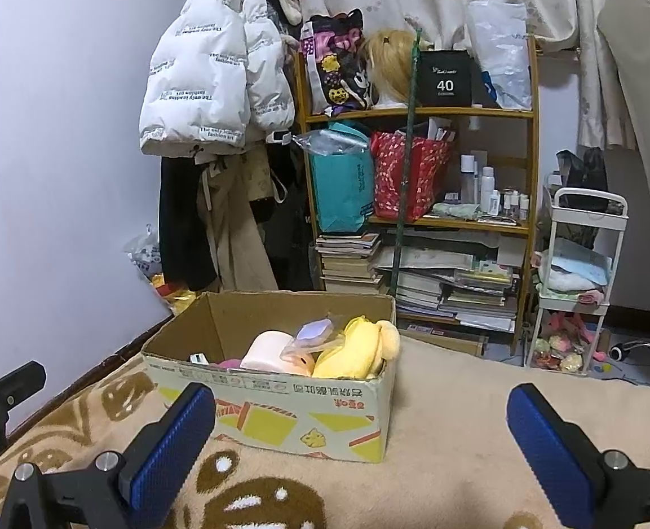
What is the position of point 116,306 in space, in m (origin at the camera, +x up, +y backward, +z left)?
(-0.146, -1.145, 0.797)

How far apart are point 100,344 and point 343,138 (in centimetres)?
112.5

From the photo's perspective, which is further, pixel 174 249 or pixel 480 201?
pixel 174 249

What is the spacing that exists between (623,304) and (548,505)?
47.46 inches

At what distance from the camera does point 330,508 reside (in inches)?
9.94

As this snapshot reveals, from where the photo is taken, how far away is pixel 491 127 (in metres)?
1.016

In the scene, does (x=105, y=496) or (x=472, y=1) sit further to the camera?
(x=472, y=1)

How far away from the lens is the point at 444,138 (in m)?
0.903

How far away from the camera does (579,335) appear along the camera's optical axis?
914 millimetres

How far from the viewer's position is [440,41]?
2.792 feet

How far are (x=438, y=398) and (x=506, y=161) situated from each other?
926mm

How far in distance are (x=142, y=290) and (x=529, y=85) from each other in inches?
57.39

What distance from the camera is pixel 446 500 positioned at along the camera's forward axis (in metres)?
0.243

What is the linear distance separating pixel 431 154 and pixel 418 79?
0.722 feet

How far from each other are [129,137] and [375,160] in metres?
0.894

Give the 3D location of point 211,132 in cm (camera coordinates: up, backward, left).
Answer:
(32.5, -78.9, 28.6)

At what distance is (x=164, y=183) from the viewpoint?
103.0 cm

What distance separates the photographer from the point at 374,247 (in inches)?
43.02

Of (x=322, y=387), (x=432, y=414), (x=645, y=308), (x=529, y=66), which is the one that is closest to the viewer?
(x=322, y=387)

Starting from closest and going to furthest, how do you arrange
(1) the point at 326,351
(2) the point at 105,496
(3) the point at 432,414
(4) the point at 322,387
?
1. (2) the point at 105,496
2. (4) the point at 322,387
3. (1) the point at 326,351
4. (3) the point at 432,414

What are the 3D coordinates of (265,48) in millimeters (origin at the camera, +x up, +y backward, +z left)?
(622, -860, 187)

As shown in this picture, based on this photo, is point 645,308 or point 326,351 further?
point 645,308

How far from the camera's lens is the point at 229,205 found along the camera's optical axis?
1.116 meters
